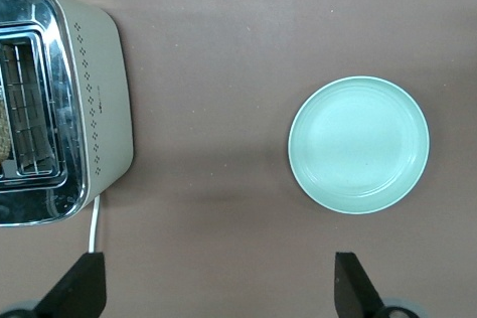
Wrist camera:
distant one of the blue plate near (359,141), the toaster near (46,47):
The blue plate
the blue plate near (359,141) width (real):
20.0 centimeters
